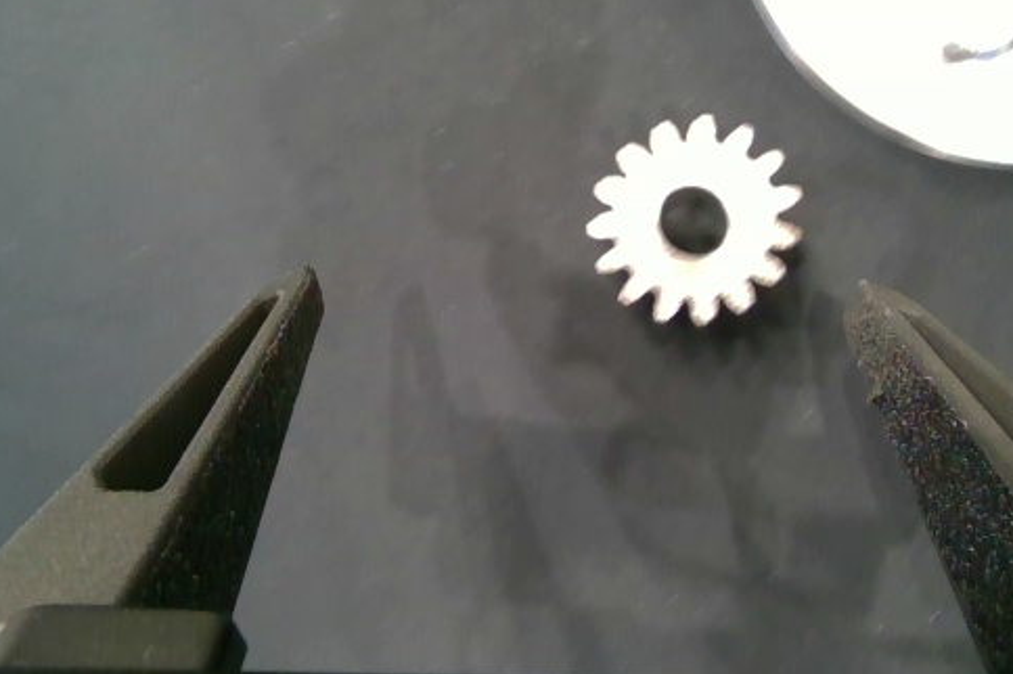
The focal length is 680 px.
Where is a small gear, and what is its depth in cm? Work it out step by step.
Position in the image: (698, 231)
Endpoints: (624, 285), (768, 151)
Size in the image = √((768 − 624)² + (285 − 151)²) = 197 px
Physical size ≈ 4.2 cm
Depth = focal length × physical size / size in the image = 680 × 4.2 / 197 = 14.5 cm
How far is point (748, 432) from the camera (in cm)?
16.7
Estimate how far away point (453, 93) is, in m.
0.172
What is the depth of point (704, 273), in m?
0.149
